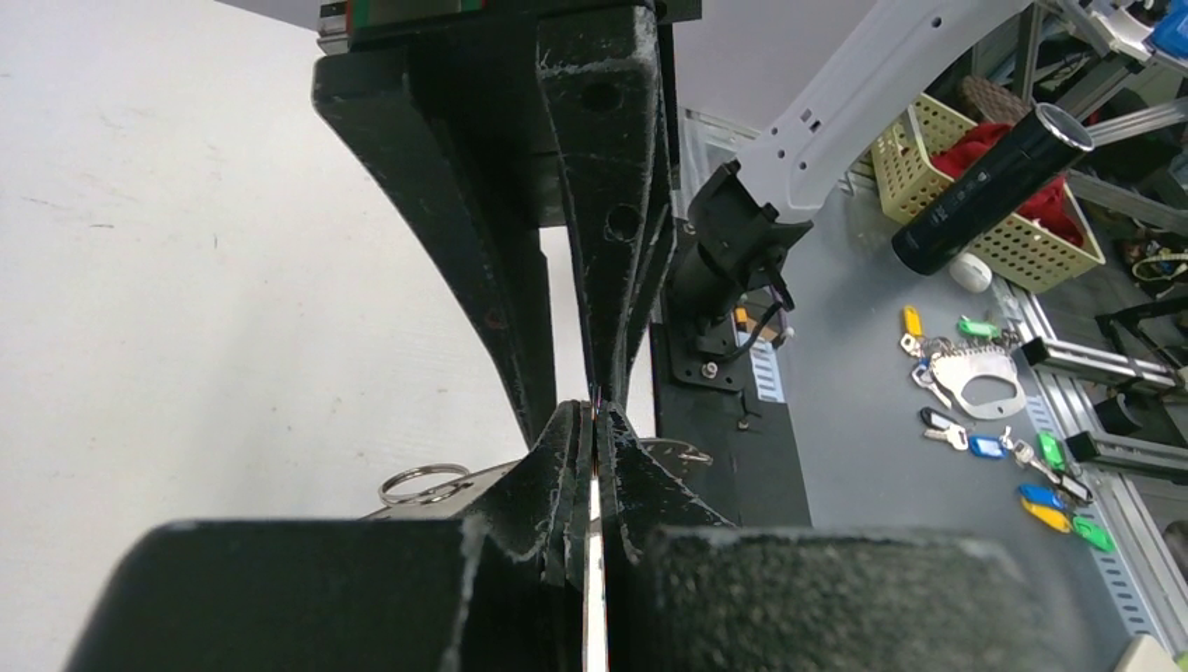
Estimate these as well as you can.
Gust hitting the yellow basket near 1028,255 on its centre-facing side: would it move right or left in the photo?

Right

If one arm comes in from the left edge of the photo and another from the right, which arm is nearer to the key near 922,377, right or left?

Right

